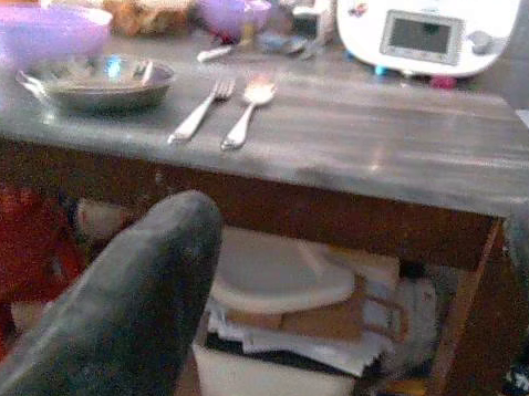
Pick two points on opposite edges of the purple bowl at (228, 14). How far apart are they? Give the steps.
Real span ≈ 12.2 cm
Edges: (198, 8), (265, 23)
Span in pixels = sqrt((265 - 198)^2 + (23 - 8)^2) = 69 px
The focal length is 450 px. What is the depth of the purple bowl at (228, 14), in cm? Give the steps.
Depth = focal length * real span / span in pixels = 450 * 12.2 / 69 = 79.6 cm
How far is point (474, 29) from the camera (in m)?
0.69
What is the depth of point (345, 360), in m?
0.78
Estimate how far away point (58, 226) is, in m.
0.81
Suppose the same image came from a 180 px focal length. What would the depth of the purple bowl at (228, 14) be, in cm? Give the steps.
Depth = focal length * real span / span in pixels = 180 * 12.2 / 69 = 31.8 cm
